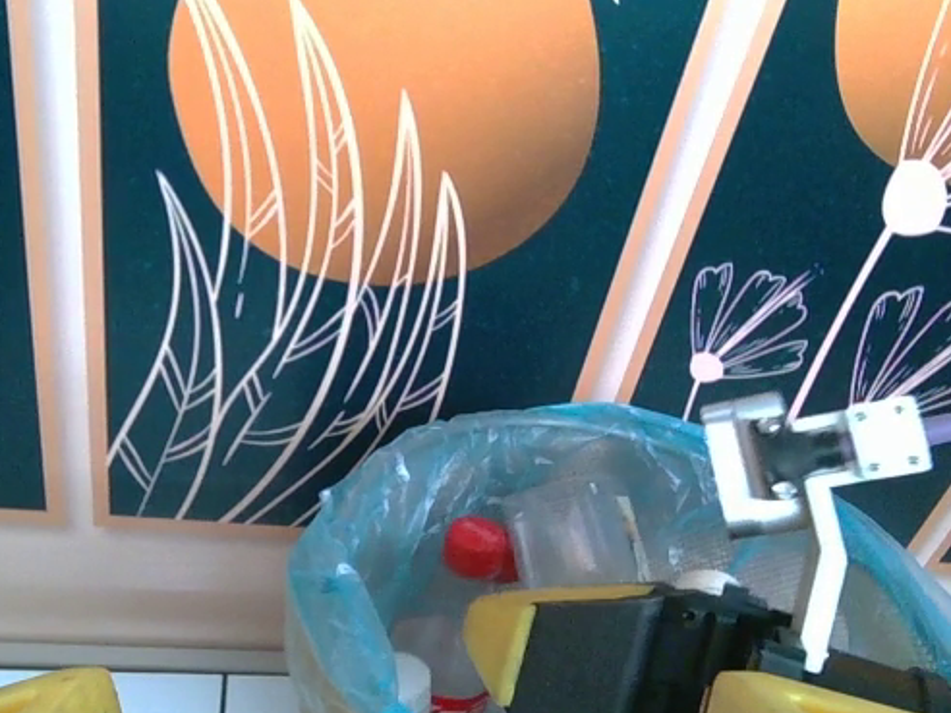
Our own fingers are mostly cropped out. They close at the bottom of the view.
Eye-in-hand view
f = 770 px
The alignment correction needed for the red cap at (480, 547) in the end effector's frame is 0.036 m to the right and 0.149 m down.
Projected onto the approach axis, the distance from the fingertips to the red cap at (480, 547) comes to 0.245 m.
